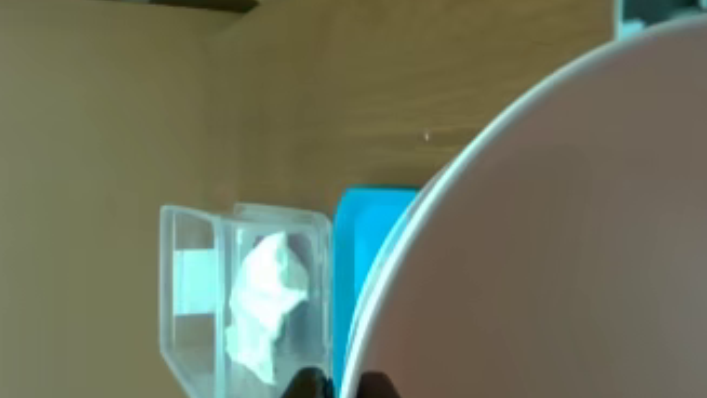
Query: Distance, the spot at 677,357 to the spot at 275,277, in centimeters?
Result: Around 53.6 centimeters.
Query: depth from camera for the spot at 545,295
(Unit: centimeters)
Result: 12.1 centimeters or so.
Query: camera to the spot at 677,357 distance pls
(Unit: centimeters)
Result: The camera is 13.0 centimeters from the spot at 677,357.
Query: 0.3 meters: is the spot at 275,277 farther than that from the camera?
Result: Yes.
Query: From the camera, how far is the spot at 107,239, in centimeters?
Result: It's about 104.6 centimeters away.
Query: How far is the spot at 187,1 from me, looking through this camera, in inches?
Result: It's about 41.4 inches away.
